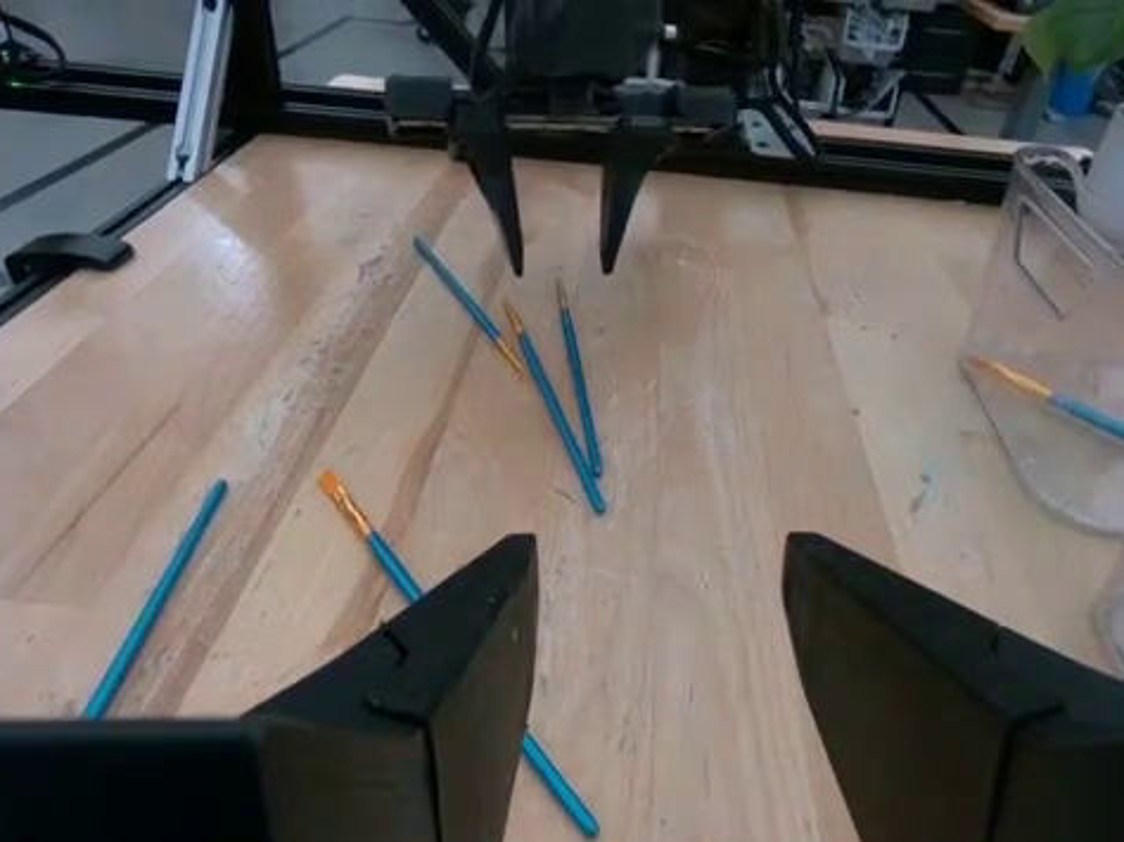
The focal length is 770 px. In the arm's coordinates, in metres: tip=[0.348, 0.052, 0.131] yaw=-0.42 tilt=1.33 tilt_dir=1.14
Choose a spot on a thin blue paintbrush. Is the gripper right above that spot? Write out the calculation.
Thin blue paintbrush: at (330, 485)
Spot straight below the gripper: below the picture
Offset right in the picture ≈ -0.107 m
Offset up in the picture ≈ 0.159 m
Picture right, in the arm's axes = (cos(yaw), sin(yaw)) = (cos(-0.42), sin(-0.42)) = (0.913, -0.408)
Picture up, in the arm's axes = (-sin(yaw), cos(yaw)) = (0.408, 0.913)
Move = offset right × picture right + offset up × picture up = -0.107 × (0.913, -0.408) + 0.159 × (0.408, 0.913) = (-0.033, 0.189) m
New position = tip + move = (0.348, 0.052) + (-0.033, 0.189) = (0.315, 0.241) m
Distance to move = √((-0.033)² + 0.189²) = 0.192 m
Lined up (within 0.02 m)? 0.192 ≥ 0.02, so no
